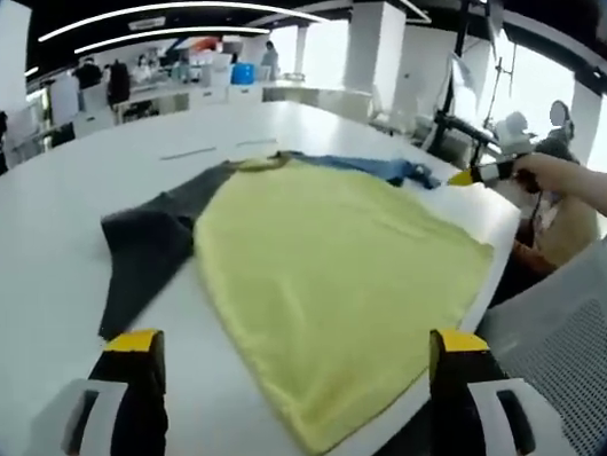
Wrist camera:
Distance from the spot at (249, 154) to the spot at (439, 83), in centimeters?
450.7 cm.
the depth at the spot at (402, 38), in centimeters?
311.6 cm.
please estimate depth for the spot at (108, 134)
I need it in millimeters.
640 mm.
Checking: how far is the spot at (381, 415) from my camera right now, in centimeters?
13.4 cm.
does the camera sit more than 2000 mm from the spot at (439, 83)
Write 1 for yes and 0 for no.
1
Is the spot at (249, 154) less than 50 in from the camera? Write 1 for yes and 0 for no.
1
